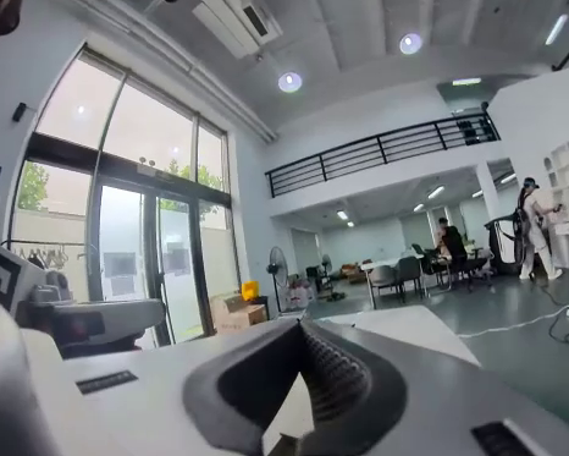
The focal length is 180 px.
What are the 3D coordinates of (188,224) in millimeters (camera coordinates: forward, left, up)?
(2888, 1591, 62)

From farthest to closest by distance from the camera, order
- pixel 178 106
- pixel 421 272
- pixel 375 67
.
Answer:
pixel 375 67 → pixel 178 106 → pixel 421 272

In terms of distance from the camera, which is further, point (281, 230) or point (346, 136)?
point (281, 230)

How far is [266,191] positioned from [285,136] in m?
1.75

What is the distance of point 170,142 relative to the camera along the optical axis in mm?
2836

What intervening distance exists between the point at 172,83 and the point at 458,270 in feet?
20.01

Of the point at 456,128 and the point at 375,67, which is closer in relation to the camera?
the point at 456,128

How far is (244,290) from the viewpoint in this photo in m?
3.27

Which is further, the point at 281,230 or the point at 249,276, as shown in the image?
the point at 281,230

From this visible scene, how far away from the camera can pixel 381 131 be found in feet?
12.32

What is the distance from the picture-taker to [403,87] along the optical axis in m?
3.50

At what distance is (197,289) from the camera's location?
2.73 m

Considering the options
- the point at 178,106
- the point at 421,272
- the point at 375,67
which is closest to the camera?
the point at 421,272

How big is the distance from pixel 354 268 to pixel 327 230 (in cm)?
190.2

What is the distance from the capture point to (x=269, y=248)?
4.38 metres

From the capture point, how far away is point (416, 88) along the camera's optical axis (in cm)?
333.0

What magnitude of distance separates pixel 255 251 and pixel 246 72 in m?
4.40

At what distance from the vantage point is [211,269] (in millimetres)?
3124

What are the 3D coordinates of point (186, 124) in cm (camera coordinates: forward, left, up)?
(321.4, 201.1, 207.3)

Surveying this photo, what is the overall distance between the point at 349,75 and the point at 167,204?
548.5 centimetres

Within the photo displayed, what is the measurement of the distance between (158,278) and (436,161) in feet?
17.89

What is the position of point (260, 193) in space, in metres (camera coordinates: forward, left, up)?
(4.598, 0.609, 0.867)

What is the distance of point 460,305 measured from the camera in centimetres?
175.6
